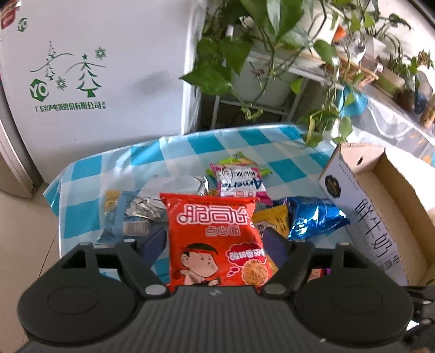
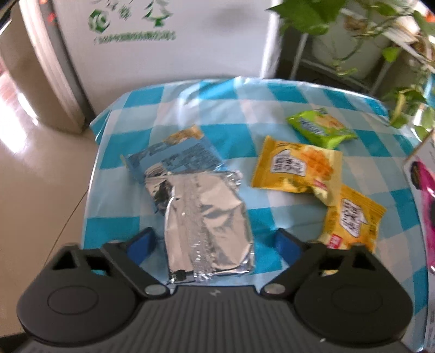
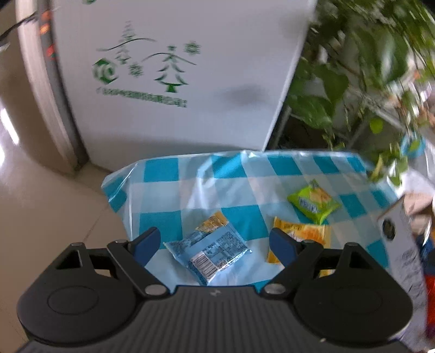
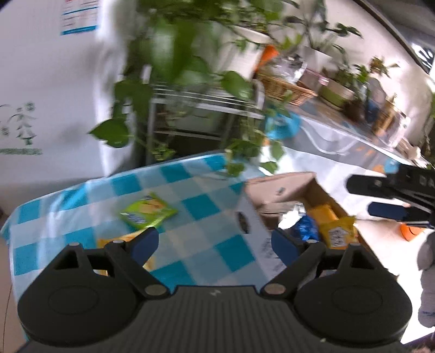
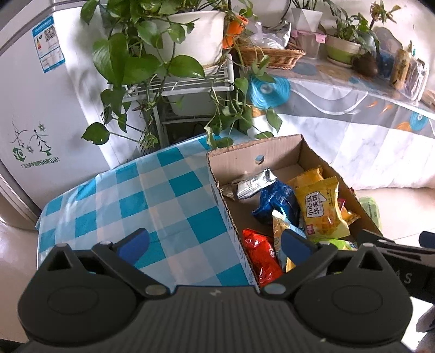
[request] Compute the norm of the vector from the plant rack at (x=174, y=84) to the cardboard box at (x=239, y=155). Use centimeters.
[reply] approximately 20.7 centimetres
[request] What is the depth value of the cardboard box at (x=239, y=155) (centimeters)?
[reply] approximately 33.3 centimetres
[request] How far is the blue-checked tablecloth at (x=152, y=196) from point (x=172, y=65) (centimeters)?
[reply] approximately 24.4 centimetres
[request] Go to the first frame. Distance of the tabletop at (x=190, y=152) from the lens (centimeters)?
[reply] approximately 34.8 centimetres
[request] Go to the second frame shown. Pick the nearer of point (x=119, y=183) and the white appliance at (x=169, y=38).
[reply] point (x=119, y=183)
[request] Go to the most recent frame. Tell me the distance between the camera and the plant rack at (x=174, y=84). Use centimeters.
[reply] approximately 37.9 centimetres
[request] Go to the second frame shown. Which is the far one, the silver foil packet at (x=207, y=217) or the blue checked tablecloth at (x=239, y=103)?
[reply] the blue checked tablecloth
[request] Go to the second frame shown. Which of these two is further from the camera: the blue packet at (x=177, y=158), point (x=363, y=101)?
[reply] point (x=363, y=101)
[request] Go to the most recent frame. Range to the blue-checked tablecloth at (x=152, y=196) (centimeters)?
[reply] approximately 38.1 centimetres
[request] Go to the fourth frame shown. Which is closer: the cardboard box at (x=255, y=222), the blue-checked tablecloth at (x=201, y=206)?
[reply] the cardboard box
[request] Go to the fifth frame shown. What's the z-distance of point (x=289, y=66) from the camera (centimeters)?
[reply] approximately 44.7 centimetres
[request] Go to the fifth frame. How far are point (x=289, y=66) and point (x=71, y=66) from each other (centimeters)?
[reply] approximately 51.2 centimetres
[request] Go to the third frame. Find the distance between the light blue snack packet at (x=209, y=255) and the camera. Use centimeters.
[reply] approximately 21.1 centimetres
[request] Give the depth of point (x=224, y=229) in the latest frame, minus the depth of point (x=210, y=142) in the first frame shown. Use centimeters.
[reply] -6.3 centimetres
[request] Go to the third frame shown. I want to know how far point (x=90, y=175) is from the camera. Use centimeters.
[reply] approximately 61.4 centimetres
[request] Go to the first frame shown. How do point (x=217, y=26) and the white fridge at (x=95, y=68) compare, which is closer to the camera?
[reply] the white fridge at (x=95, y=68)
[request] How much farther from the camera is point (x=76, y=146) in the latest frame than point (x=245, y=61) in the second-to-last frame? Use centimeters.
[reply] 6.3 centimetres
